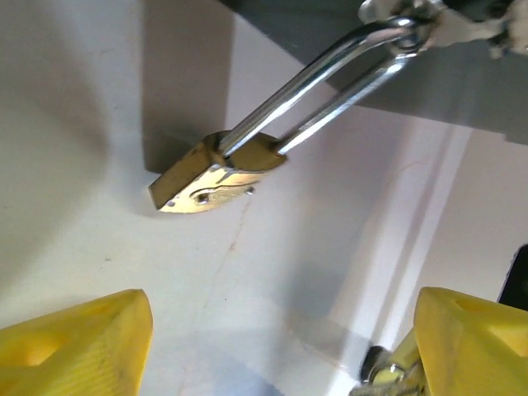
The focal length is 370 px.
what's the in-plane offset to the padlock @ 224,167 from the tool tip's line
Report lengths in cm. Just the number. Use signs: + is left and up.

[+1.4, +3.4]

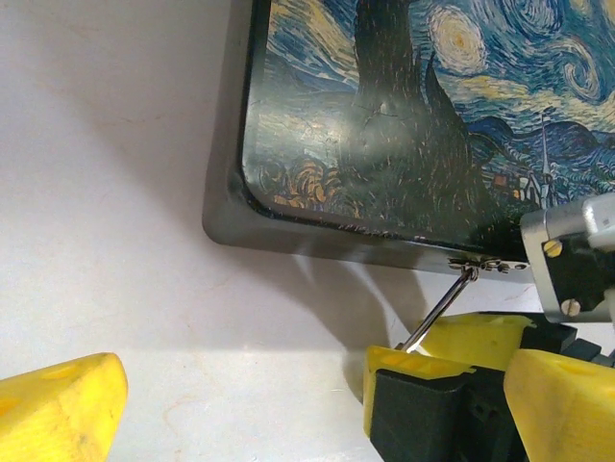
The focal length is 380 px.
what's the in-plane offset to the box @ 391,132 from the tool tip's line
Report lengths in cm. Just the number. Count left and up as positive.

[-2.8, +4.3]

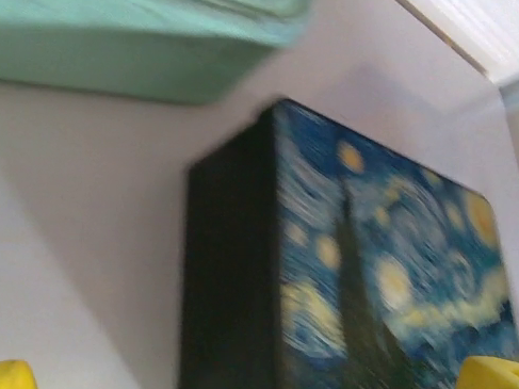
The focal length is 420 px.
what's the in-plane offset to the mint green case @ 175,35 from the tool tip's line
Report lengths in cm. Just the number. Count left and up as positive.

[+3.4, +6.3]

